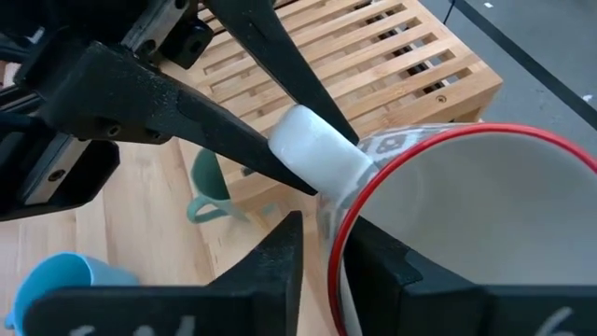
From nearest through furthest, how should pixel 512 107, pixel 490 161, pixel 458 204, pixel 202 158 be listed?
pixel 490 161 → pixel 458 204 → pixel 202 158 → pixel 512 107

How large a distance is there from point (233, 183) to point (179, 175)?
24.8cm

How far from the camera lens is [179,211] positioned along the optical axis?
1.449 ft

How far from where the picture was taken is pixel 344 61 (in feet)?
0.977

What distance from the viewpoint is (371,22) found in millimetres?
329

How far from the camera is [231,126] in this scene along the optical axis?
100 mm

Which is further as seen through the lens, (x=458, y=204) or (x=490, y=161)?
(x=458, y=204)

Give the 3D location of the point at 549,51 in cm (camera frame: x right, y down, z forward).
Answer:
(118.2, -54.9, 140.6)

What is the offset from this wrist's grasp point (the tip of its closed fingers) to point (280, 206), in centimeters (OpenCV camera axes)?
(-3.3, 3.3, 31.0)

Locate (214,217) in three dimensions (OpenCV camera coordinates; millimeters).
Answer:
(-108, 63, 396)

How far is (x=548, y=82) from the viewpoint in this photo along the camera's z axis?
133.3 cm

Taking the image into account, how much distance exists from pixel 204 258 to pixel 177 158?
172mm

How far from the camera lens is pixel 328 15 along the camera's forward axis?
1.096 feet

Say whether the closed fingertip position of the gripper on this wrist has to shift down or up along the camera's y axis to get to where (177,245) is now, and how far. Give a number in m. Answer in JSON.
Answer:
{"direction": "down", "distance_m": 0.086}

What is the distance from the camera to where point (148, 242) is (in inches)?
16.80

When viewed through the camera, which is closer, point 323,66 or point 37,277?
point 323,66

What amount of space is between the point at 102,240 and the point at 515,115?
1.515m

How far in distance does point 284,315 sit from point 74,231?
0.517 m

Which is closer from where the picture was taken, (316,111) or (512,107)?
(316,111)

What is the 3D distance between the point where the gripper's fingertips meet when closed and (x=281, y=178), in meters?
0.022

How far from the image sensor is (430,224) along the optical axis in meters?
0.145

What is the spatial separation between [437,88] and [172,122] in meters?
0.252

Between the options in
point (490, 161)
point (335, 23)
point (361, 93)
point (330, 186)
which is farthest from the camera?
point (335, 23)

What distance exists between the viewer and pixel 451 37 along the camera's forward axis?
292mm

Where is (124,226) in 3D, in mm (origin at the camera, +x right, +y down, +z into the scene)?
(-253, 84, 445)

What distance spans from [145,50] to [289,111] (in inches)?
2.54

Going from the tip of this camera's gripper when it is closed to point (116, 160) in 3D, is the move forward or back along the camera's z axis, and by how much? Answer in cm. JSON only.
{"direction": "forward", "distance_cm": 3.6}
